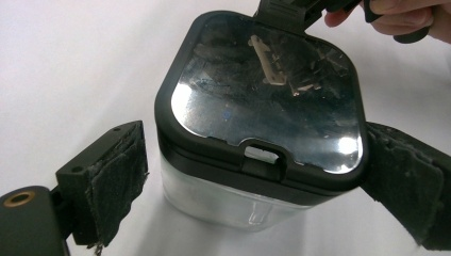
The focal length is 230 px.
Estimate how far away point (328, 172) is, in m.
0.072
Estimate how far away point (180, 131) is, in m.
0.070
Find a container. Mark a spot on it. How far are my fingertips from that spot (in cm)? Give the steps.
Where the fingertips would meet: at (246, 141), depth ≈ 11.2 cm
Container: at (261, 117), depth ≈ 7.9 cm
Forward = object depth − fingertip depth = 7.9 − 11.2 = -3.3 cm
Right of the fingertips ≈ 0.2 cm
Down from the fingertips ≈ -1.0 cm
Straight-line distance = √(forward² + right² + down²) = √((-3.3)² + 0.2² + (-1.0)²) = 3.5 cm
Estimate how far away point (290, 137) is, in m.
0.077
